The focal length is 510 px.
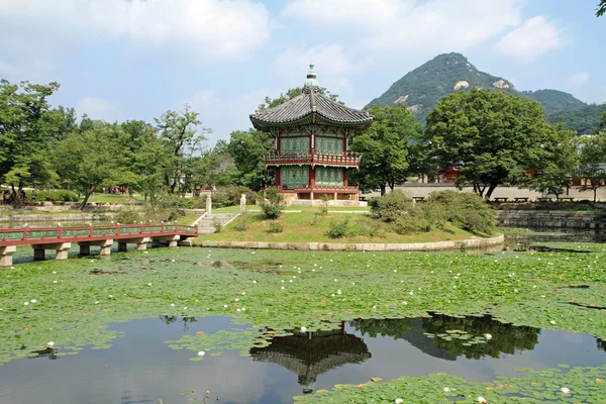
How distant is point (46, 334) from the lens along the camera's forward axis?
12.1m

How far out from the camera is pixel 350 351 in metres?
11.6

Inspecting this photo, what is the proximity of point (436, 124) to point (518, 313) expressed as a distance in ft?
172

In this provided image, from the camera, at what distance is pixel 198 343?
1180 cm

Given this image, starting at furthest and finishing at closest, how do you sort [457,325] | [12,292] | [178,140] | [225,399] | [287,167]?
[178,140], [287,167], [12,292], [457,325], [225,399]

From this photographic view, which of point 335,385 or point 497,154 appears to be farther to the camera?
point 497,154

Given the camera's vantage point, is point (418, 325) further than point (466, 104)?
No

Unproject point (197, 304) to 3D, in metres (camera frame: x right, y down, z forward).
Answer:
(-3.20, 3.11, 15.52)

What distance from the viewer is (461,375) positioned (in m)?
10.1

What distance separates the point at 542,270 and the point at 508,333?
11.0 m

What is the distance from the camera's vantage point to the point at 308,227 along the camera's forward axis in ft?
117

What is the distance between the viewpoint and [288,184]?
160 ft

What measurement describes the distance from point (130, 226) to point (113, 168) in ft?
114

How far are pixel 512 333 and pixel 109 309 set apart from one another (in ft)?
36.1

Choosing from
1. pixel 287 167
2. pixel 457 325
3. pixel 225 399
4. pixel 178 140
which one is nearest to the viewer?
pixel 225 399

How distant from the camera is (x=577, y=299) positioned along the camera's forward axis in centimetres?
1650

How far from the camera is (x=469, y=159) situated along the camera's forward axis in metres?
62.9

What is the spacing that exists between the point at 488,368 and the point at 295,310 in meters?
5.76

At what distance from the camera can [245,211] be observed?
39.3m

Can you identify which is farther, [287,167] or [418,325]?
[287,167]

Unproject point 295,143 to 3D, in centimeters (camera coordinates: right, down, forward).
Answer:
(-72, -554, 4888)

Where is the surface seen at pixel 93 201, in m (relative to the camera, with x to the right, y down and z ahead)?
(-29.27, -0.07, 71.50)

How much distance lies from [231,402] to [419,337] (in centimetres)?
559
